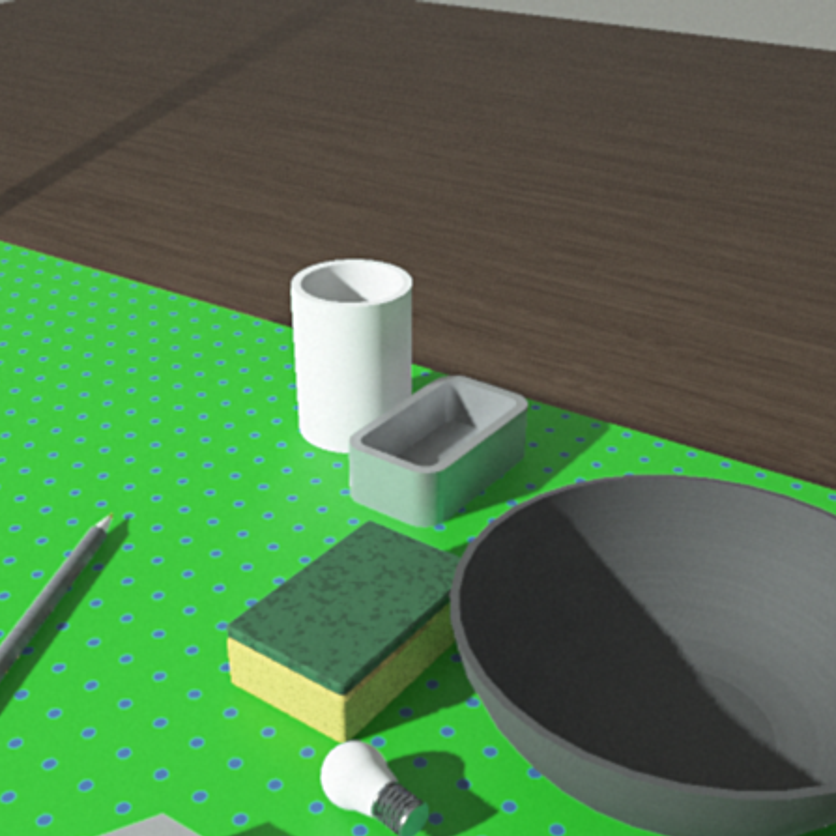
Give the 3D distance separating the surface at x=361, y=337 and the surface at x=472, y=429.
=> 0.084 meters
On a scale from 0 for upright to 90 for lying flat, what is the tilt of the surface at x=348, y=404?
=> 0°
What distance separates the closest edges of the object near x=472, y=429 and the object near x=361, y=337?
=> 0.008 meters
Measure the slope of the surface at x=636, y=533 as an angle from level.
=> 66°
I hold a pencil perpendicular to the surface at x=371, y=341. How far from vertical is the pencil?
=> 90°
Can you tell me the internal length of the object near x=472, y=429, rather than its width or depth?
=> 0.081 meters
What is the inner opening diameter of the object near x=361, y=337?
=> 0.052 meters
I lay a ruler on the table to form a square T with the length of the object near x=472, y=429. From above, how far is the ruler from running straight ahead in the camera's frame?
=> 54°
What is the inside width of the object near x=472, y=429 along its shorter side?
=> 0.043 meters
